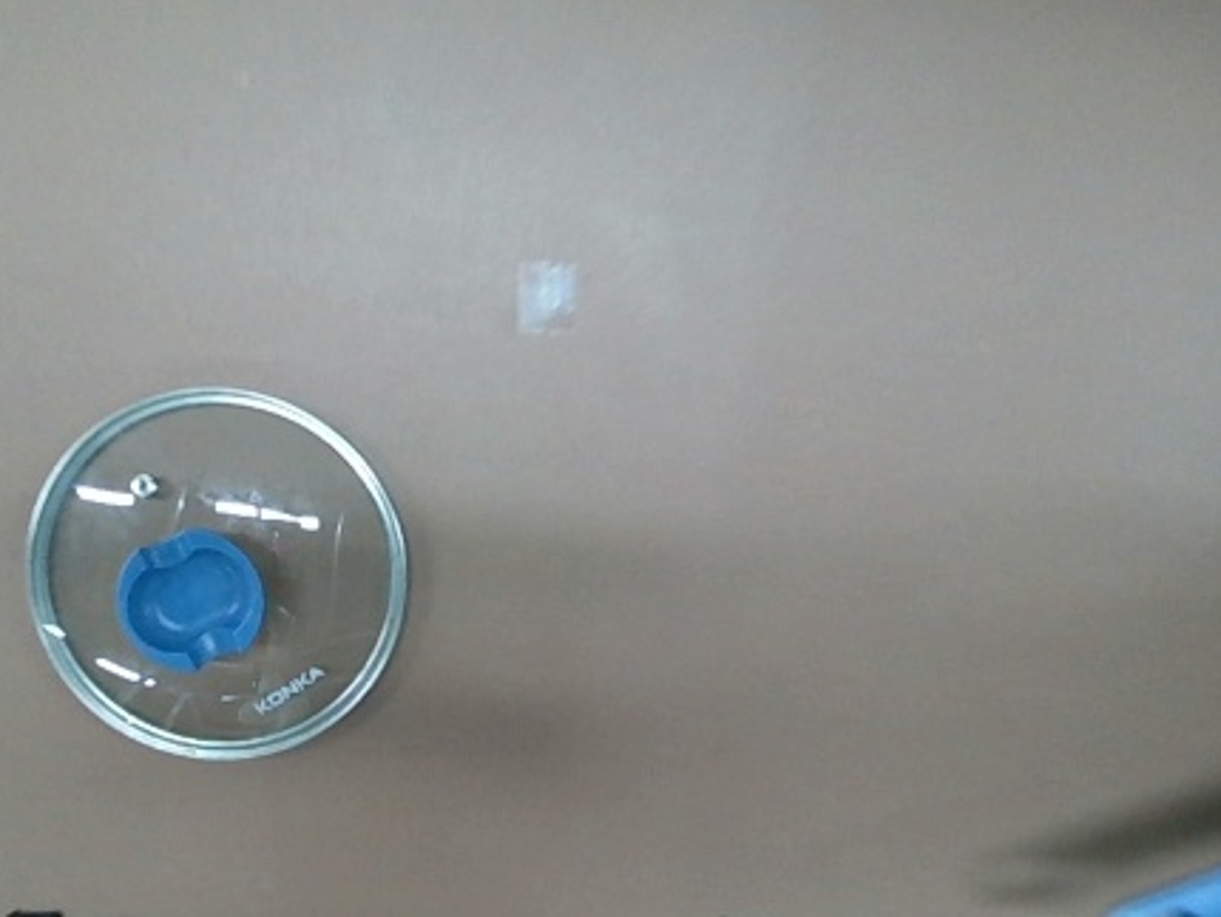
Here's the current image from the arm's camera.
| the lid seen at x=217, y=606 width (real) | 17 cm |
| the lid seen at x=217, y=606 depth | 46 cm |
